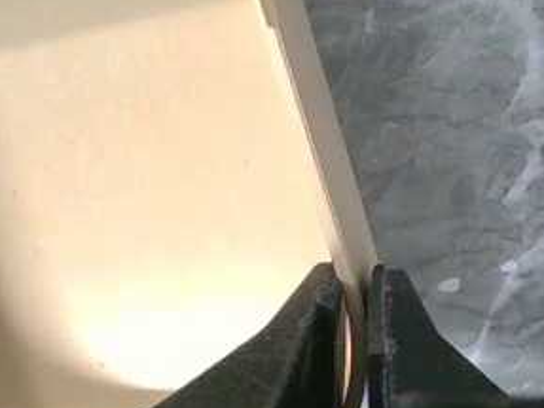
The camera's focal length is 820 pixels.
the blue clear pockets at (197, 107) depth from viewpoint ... not in the image
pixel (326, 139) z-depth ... 6 in
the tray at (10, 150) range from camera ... 7 in
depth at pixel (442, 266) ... 7 in
